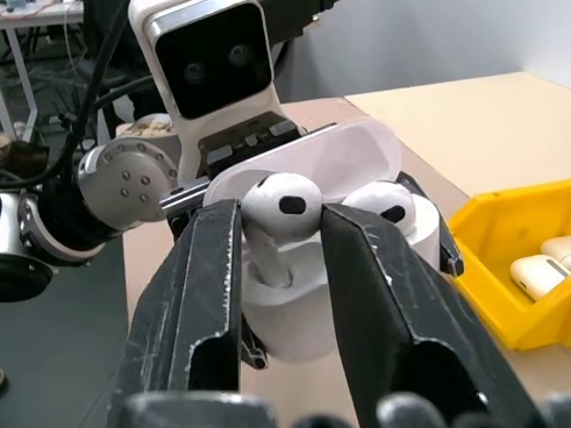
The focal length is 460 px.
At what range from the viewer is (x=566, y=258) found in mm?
404

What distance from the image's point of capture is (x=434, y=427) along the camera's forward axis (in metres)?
0.051

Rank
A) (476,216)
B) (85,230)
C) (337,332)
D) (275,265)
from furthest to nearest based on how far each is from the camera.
(476,216) → (85,230) → (275,265) → (337,332)

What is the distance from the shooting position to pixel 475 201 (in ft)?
1.264

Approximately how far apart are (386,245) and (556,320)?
1.012 feet

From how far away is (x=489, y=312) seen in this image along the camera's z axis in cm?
35.0

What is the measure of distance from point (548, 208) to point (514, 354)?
14.0cm

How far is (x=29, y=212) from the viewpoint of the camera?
0.962ft

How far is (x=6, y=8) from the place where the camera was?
1509 mm

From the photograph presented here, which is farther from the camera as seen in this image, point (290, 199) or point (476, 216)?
point (476, 216)

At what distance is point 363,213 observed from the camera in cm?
8.8

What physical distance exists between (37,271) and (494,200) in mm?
356

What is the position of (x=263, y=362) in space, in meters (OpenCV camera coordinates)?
(-0.006, 0.042, 0.132)

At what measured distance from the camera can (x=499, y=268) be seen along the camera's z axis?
16.39 inches

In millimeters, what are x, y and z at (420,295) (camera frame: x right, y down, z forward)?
(19, 12, 67)

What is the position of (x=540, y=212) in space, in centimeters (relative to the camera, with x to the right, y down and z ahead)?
(21.9, -0.2, 41.1)

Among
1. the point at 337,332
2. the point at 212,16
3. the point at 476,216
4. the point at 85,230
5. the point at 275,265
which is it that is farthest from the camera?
the point at 476,216

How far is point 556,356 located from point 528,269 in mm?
73

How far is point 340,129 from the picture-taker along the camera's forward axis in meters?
0.125

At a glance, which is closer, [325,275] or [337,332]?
[337,332]

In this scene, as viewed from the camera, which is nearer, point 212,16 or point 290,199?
point 290,199

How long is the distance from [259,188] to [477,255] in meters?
0.351
